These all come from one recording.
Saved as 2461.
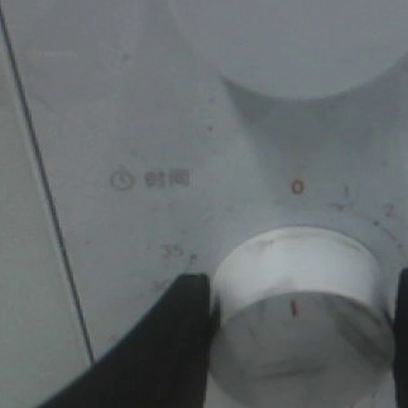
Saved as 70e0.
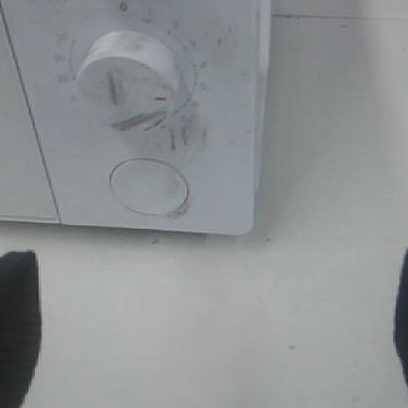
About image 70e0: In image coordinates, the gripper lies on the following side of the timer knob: right.
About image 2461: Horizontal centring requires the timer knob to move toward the left.
